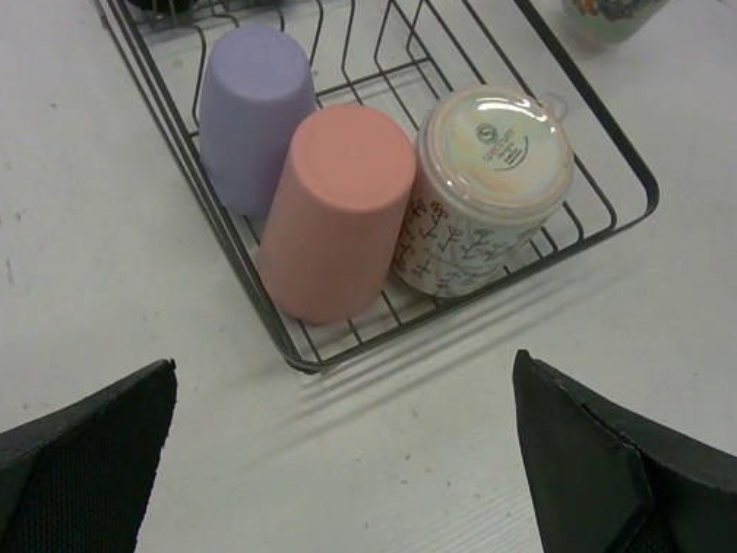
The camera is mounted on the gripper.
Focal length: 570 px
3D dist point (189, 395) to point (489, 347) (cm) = 20.9
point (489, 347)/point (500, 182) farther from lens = point (489, 347)
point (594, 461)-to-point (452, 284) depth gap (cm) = 28.0
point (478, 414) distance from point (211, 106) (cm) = 25.9
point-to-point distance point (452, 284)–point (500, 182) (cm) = 9.2
